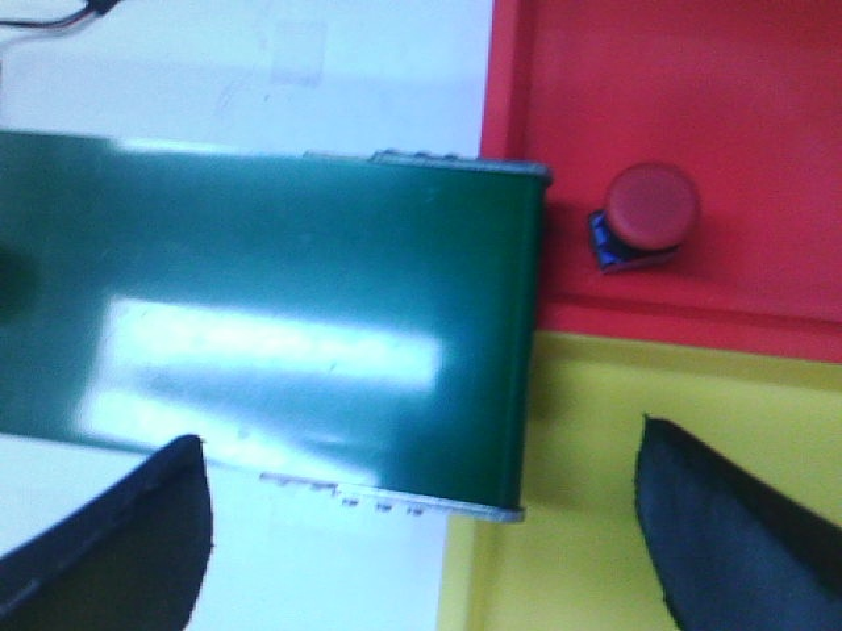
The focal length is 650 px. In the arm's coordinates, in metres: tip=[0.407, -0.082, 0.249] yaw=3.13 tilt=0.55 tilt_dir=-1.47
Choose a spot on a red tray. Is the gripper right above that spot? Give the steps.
Red tray: pixel (737, 80)
Going straight down, the gripper lands at: (458, 447)
Offset right in the picture ≈ 0.155 m
Offset up in the picture ≈ 0.188 m
Picture right, in the arm's axes = (cos(yaw), sin(yaw)) = (cos(3.13), sin(3.13)) = (-1.000, 0.012)
Picture up, in the arm's axes = (-sin(yaw), cos(yaw)) = (-0.012, -1.000)
Move = offset right × picture right + offset up × picture up = 0.155 × (-1.000, 0.012) + 0.188 × (-0.012, -1.000) = (-0.157, -0.186) m
Target = tip + move = (0.407, -0.082) + (-0.157, -0.186) = (0.250, -0.268) m
Length of the move = √((-0.157)² + (-0.186)²) = 0.243 m
Lined up (within 0.02 m)? 0.243 ≥ 0.02, so no
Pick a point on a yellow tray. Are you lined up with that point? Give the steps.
Yellow tray: pixel (619, 460)
Going straight down, the gripper lands at: (458, 447)
Offset right in the picture ≈ 0.079 m
Offset up in the picture ≈ -0.010 m
Picture right, in the arm's axes = (cos(yaw), sin(yaw)) = (cos(3.13), sin(3.13)) = (-1.000, 0.012)
Picture up, in the arm's axes = (-sin(yaw), cos(yaw)) = (-0.012, -1.000)
Move = offset right × picture right + offset up × picture up = 0.079 × (-1.000, 0.012) + (-0.010) × (-0.012, -1.000) = (-0.079, 0.011) m
Target = tip + move = (0.407, -0.082) + (-0.079, 0.011) = (0.328, -0.071) m
Length of the move = √((-0.079)² + 0.011²) = 0.080 m
Lined up (within 0.02 m)? 0.080 ≥ 0.02, so no
